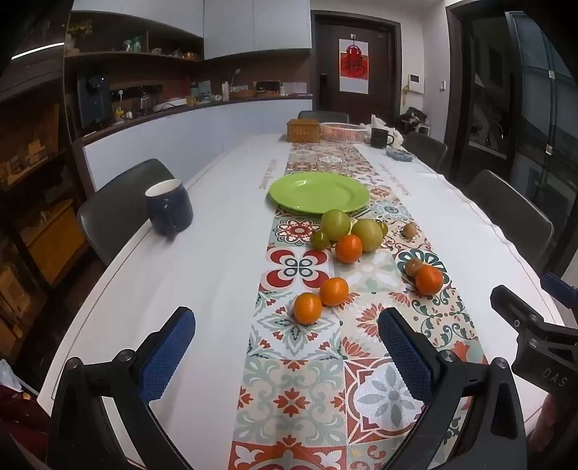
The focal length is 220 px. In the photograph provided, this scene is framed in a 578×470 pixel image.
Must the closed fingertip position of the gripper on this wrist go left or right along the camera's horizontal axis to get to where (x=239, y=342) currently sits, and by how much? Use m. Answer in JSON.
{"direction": "left", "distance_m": 0.051}

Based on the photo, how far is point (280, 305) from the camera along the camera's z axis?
0.852ft

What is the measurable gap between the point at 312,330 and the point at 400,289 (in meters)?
0.136

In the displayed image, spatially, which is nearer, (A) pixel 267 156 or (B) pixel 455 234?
(B) pixel 455 234

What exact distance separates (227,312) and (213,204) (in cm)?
30.0

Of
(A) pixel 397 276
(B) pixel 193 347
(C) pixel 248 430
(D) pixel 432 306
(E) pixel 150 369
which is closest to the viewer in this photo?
(E) pixel 150 369

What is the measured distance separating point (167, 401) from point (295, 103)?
2170 millimetres

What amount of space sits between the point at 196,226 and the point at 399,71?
255.3 cm

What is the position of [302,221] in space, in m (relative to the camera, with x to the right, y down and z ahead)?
(0.029, -0.044, 0.406)

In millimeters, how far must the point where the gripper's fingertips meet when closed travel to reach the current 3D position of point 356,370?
127

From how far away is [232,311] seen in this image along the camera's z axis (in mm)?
254

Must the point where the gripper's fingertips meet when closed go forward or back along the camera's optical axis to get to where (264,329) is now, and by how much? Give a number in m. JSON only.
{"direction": "forward", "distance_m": 0.102}

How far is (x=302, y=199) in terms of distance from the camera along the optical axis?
46.8 centimetres

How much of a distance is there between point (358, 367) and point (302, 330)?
74mm

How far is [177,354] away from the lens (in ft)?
0.274

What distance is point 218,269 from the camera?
1.019 ft

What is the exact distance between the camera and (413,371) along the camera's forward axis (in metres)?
0.067

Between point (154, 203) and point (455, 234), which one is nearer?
point (154, 203)

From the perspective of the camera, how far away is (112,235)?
375 mm

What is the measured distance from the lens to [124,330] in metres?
0.218

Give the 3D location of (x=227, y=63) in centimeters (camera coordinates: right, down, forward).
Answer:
(-61.8, -190.6, 168.2)

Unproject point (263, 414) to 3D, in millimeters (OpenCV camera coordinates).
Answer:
(-21, 152, 157)

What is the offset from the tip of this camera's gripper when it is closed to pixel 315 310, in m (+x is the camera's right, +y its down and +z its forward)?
(0.031, 0.034, 0.098)

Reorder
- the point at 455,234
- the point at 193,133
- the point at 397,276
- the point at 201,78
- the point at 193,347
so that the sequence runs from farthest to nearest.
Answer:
the point at 201,78
the point at 193,133
the point at 455,234
the point at 397,276
the point at 193,347

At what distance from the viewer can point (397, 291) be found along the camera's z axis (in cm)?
26.6

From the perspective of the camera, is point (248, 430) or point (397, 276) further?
point (397, 276)

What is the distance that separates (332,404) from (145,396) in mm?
171
